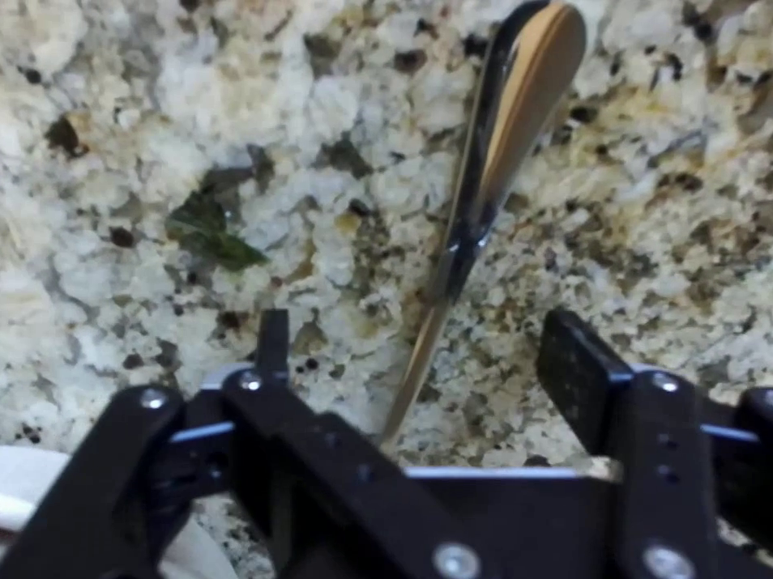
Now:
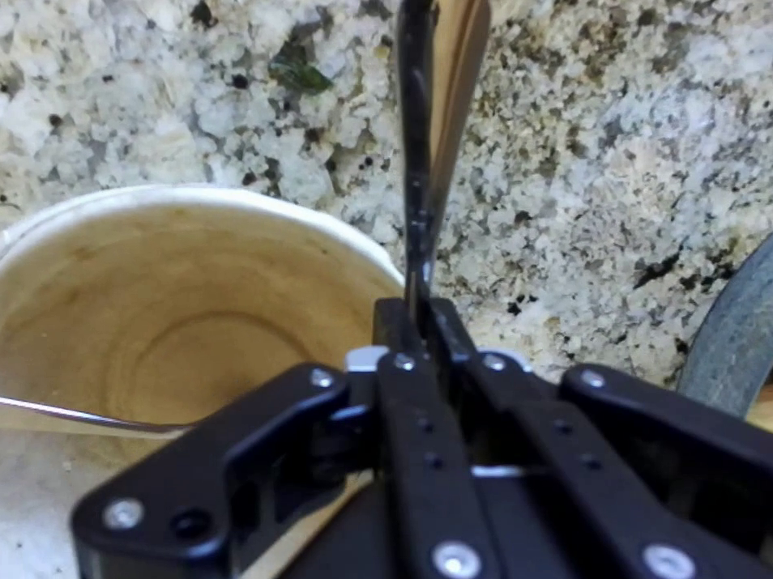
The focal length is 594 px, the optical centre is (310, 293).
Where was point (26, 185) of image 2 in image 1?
out of view
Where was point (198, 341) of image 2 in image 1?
hidden
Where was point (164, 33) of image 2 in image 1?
[4, 157]
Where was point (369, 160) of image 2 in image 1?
[313, 363]
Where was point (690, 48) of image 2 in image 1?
out of view
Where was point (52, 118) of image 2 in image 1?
out of view
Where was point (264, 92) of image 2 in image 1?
[159, 256]
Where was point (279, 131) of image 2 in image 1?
[179, 309]
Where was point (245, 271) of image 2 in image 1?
hidden
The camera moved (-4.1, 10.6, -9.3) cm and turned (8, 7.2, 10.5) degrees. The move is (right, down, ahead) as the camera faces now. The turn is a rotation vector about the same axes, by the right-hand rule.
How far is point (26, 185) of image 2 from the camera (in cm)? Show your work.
In image 1: out of view, so can't triangulate
Estimated depth ≈ 24.5 cm
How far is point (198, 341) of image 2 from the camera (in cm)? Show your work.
In image 1: hidden, so can't triangulate
Estimated depth ≈ 25.9 cm
